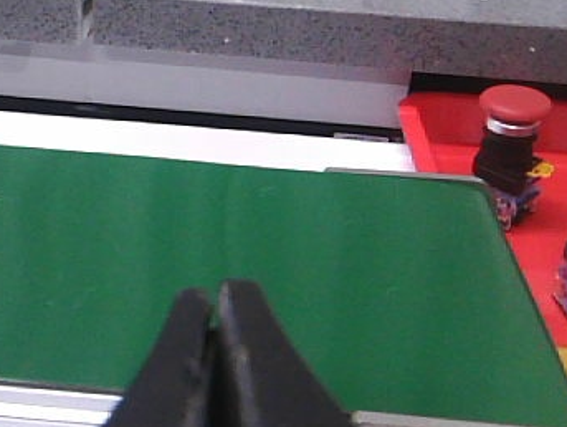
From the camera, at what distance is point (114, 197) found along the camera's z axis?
1.153 ft

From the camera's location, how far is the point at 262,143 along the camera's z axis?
0.559 m

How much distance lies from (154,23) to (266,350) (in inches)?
17.92

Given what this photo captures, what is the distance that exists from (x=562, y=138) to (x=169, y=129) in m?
0.267

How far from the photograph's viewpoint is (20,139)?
53.1 cm

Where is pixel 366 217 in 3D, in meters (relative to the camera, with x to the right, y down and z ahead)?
(0.035, 0.001, 0.359)

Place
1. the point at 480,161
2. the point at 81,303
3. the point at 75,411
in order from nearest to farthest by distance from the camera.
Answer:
the point at 75,411
the point at 81,303
the point at 480,161

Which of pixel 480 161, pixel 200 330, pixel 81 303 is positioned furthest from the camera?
pixel 480 161

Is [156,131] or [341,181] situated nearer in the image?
[341,181]

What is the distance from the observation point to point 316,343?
289 millimetres

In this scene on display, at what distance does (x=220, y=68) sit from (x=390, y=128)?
128mm

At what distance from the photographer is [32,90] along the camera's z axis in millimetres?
565

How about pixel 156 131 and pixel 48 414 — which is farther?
pixel 156 131

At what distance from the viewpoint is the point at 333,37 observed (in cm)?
52.5

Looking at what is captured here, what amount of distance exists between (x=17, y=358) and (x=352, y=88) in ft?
1.148

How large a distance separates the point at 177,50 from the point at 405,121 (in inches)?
6.18

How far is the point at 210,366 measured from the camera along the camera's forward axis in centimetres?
9.1

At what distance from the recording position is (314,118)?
57.8 cm

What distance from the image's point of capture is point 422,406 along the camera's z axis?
0.270 m

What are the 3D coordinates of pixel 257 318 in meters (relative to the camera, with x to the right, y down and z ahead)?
(-0.003, 0.013, 0.102)

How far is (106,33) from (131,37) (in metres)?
0.017

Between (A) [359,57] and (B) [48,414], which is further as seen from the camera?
(A) [359,57]

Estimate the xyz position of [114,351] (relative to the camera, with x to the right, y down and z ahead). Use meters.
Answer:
(-0.056, 0.046, 0.274)
